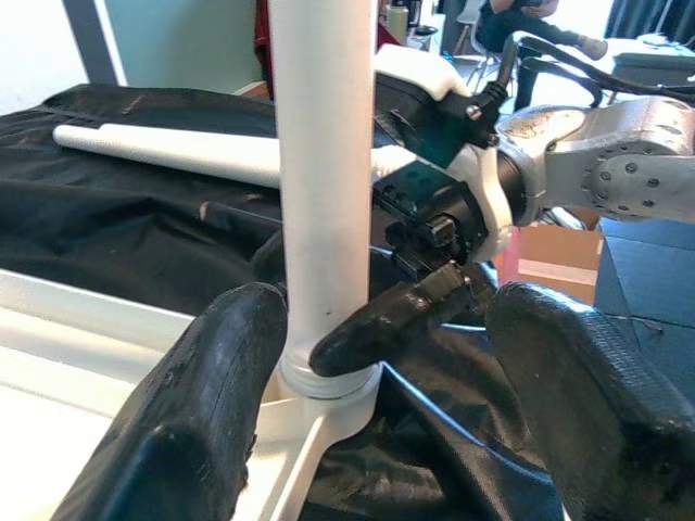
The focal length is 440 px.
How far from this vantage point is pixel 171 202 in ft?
1.26

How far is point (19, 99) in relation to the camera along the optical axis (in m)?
0.73

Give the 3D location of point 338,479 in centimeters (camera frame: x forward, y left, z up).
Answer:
(21.5, 0.6, -10.7)

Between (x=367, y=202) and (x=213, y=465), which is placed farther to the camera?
(x=367, y=202)

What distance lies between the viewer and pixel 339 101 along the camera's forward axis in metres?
0.16

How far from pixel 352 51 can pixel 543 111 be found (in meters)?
0.16

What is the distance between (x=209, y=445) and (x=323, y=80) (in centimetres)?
13.3

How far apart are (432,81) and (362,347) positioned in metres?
0.12

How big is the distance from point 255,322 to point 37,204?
36.8 centimetres

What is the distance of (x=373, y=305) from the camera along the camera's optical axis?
0.664 feet

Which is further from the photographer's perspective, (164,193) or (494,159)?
(164,193)

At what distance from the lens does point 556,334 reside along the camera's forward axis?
0.248 feet

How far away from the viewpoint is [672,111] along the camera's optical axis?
9.23 inches

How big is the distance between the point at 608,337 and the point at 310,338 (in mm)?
152

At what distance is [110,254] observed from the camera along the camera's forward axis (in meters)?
0.35

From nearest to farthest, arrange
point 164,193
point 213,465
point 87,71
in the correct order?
point 213,465 → point 164,193 → point 87,71

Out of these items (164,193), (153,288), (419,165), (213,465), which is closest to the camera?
(213,465)

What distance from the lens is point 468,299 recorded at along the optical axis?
0.22 metres

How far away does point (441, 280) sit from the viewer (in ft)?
0.69

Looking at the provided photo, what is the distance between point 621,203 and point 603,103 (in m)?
0.08

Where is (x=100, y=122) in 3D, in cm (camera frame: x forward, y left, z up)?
(56.5, 32.3, 17.8)

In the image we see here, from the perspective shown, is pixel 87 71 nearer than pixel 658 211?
No

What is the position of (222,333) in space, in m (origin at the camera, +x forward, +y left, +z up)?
(0.075, 0.022, -0.012)
